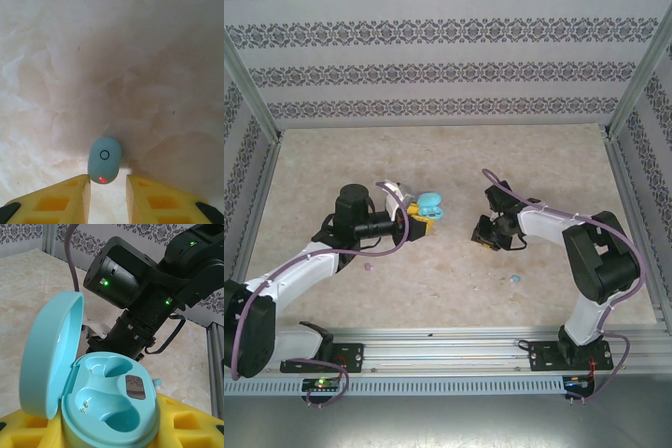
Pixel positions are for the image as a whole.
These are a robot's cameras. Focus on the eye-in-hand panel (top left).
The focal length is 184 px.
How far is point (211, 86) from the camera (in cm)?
6.5
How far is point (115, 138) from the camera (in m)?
0.091
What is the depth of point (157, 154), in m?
0.084
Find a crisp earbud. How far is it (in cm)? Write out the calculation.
Position in the image: (104, 161)
Opposite edges: (99, 183), (109, 137)
Apparent size = √((109 − 99)² + (183 − 137)²) = 47 px
Physical size ≈ 2.2 cm
Depth = focal length × physical size ÷ apparent size = 184 × 2.2 ÷ 47 = 8.6 cm
